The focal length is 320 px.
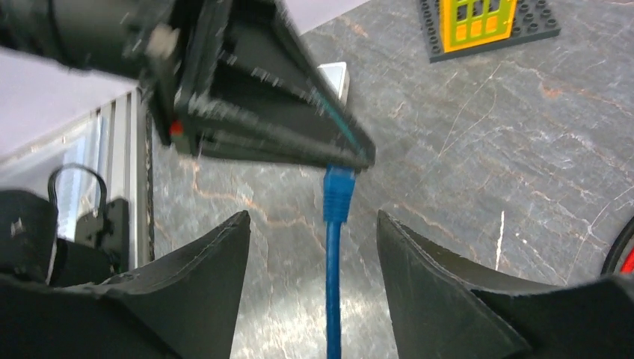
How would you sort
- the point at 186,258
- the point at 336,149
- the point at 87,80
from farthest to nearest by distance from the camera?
the point at 87,80 → the point at 336,149 → the point at 186,258

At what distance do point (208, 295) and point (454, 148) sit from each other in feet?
0.907

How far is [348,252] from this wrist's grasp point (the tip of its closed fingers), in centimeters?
15.0

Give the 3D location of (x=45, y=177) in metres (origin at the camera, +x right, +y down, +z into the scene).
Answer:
(-0.411, -0.005, 0.487)

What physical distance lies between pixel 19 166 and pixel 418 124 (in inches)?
24.55

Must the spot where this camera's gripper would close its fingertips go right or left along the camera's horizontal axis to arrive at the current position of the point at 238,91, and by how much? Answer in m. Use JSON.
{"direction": "left", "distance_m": 0.031}

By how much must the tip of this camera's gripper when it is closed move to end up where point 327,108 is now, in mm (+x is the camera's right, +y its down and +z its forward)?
(7, -50, -1)

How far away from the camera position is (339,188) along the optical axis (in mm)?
147

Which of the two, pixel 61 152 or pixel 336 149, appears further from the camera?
pixel 61 152

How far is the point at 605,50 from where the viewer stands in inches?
12.06

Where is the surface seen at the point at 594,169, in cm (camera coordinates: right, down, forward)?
(22.7, -0.9, 26.0)

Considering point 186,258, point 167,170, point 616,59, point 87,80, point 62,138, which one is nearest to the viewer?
point 186,258

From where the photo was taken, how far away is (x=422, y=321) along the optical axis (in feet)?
0.279

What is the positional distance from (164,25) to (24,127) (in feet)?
1.952

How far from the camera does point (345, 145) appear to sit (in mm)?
147

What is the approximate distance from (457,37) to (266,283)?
0.314m

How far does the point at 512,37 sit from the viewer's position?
336 mm

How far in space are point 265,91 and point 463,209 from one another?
0.213 m

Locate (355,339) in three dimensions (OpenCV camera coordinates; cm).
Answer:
(3.2, 12.6, 25.4)

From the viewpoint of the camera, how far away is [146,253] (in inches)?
14.11

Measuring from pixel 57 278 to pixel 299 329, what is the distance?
8.54 inches

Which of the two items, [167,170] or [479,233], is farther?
[167,170]

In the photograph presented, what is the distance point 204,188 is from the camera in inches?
14.90

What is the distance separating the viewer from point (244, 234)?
137 mm

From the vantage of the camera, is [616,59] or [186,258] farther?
[616,59]

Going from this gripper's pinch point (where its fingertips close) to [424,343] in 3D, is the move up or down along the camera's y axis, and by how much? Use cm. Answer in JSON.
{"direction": "down", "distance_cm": 2.6}

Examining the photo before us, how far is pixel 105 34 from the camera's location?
119 millimetres
